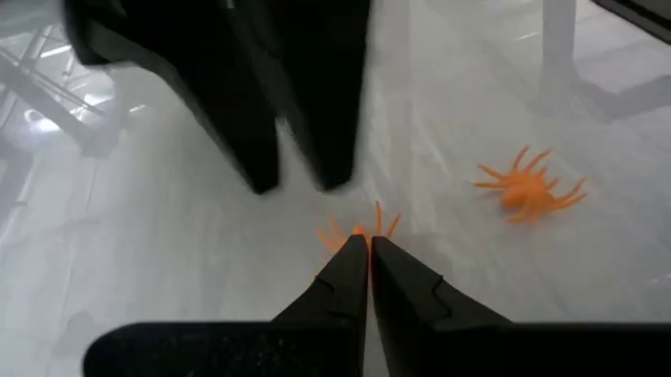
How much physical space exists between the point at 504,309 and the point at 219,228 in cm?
10.1

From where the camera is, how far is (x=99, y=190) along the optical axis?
154mm

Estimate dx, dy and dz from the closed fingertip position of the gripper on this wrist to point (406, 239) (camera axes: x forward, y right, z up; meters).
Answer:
(0.006, 0.013, 0.003)

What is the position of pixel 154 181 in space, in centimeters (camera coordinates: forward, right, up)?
(15.2, -8.2, 0.4)

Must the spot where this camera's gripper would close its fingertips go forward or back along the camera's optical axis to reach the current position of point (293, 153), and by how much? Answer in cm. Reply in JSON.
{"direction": "forward", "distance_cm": 3.7}

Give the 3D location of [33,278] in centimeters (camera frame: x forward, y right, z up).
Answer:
(13.2, -12.0, -3.4)

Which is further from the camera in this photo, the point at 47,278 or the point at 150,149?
the point at 150,149

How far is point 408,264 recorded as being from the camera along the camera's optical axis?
0.084m

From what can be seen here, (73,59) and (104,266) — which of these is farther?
(73,59)

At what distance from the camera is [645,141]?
123mm

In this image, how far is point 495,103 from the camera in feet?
0.478

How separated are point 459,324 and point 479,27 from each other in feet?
0.568

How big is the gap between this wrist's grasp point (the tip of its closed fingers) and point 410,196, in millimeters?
29

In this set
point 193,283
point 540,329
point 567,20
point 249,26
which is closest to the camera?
point 540,329

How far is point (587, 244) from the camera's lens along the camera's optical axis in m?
0.104

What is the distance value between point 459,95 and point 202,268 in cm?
12.8

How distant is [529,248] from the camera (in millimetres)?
106

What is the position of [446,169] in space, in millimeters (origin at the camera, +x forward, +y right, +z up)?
(130, 41, 9)

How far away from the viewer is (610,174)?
0.384 ft

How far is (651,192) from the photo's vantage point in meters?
0.111

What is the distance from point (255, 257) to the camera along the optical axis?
121mm

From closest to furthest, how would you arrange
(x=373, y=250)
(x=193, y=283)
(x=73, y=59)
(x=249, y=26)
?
(x=249, y=26)
(x=373, y=250)
(x=193, y=283)
(x=73, y=59)

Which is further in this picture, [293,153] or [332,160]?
[293,153]

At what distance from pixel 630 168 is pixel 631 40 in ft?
0.262

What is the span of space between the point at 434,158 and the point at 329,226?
1.94 inches

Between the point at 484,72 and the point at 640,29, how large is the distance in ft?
0.252

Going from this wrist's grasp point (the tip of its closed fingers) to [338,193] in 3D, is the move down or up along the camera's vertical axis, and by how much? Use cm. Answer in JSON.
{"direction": "up", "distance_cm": 1.8}
